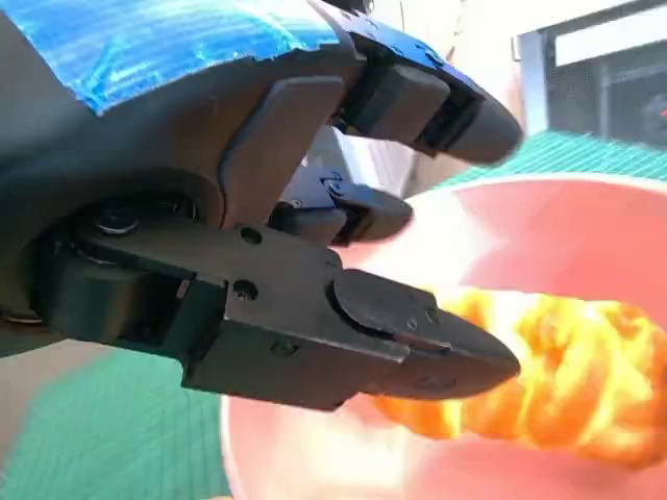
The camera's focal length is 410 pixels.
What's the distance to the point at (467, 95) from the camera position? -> 11.5 centimetres
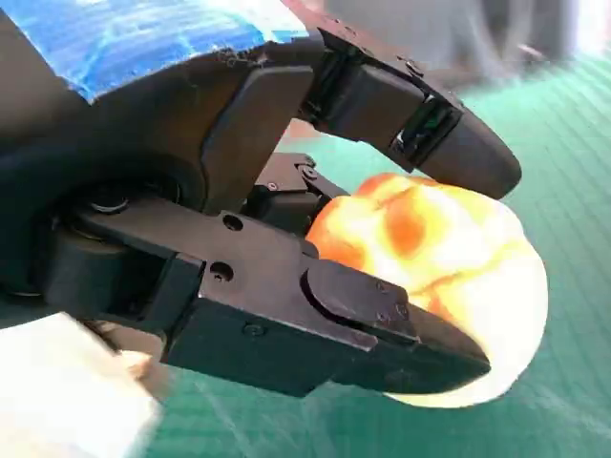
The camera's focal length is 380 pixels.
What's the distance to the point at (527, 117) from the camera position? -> 26.7 centimetres
